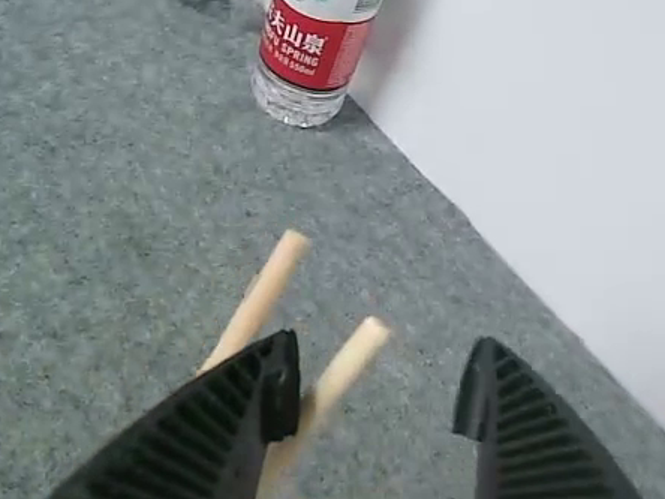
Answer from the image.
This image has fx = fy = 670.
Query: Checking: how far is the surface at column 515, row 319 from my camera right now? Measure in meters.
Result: About 0.430 m.
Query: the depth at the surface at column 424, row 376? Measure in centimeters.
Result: Looks like 38.7 cm.
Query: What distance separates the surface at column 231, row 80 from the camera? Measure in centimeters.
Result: It's 49.7 cm away.
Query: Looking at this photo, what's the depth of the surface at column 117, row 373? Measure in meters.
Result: Depth: 0.345 m.
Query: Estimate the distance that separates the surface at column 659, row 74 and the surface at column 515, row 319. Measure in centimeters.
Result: About 16.9 cm, straight-line.
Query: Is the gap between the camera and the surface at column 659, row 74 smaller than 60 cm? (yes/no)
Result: yes
